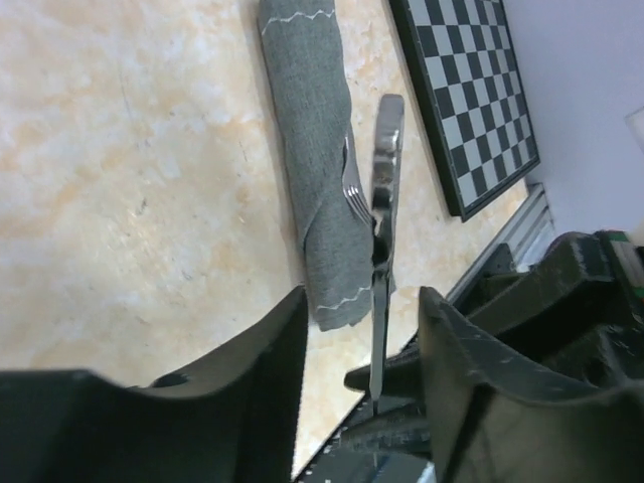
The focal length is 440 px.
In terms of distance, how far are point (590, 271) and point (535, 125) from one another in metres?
0.685

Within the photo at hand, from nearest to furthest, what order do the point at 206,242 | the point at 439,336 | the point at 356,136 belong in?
the point at 439,336 < the point at 206,242 < the point at 356,136

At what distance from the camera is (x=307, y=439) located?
1.145 feet

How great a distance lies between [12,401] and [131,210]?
0.851 ft

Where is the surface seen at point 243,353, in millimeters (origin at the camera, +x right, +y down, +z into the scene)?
(-16, 23, 91)

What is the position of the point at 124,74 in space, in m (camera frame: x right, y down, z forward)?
(-0.121, -0.103, 0.279)

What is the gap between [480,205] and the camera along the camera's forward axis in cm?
54.0

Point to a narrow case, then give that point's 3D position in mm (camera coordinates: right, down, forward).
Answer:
[318,130], at (-2, -87, 343)

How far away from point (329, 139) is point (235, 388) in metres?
0.297

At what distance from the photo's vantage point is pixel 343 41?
16.56 inches

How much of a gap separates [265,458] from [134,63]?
0.271 m

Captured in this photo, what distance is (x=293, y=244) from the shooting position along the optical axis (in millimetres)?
357

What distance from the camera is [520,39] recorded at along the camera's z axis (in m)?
0.678

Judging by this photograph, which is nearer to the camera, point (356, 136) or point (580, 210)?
point (356, 136)

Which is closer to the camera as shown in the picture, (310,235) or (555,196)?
(310,235)

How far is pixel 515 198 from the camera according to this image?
26.27 inches

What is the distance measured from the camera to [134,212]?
10.88 inches

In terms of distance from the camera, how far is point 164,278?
0.934ft
